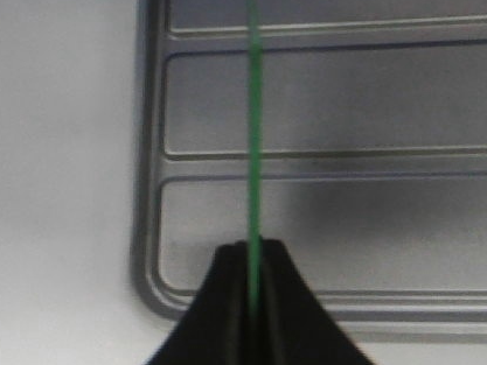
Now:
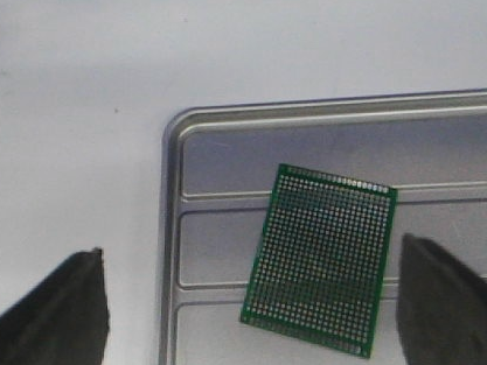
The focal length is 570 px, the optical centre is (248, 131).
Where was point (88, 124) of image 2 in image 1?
out of view
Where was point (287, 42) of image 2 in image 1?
out of view
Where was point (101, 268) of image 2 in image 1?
on the gripper
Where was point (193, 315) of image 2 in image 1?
[183, 194]
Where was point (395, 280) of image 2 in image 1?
[475, 153]
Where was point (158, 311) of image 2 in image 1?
[135, 188]
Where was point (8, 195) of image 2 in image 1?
out of view
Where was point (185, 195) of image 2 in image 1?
[173, 30]
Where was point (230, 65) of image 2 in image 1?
out of view
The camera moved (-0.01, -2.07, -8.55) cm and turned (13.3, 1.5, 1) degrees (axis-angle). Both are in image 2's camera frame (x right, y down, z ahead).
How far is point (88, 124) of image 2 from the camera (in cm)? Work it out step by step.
Match in image 1: out of view, so can't triangulate
Depth by eye ≈ 31.5 cm
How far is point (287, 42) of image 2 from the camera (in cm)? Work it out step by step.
Match in image 1: out of view, so can't triangulate
Depth by eye ≈ 32.3 cm
